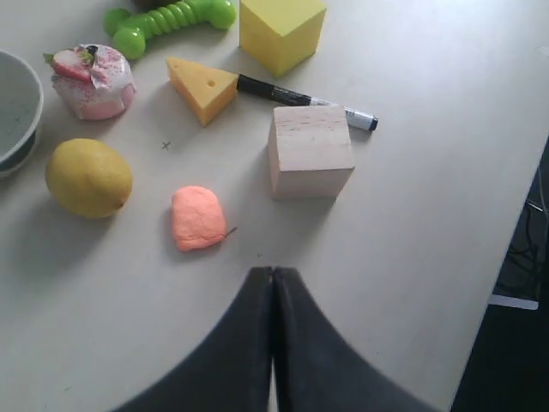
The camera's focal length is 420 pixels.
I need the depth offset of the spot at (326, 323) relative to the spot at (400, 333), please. Roughly -9.8 inches.
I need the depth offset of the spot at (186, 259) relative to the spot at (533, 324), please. Roughly -7.0 inches.
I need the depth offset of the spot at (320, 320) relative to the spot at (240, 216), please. Roughly -11.0 inches.
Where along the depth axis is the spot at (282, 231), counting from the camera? About 14.4 inches from the camera.
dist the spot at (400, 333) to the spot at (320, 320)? approx 11.0 inches
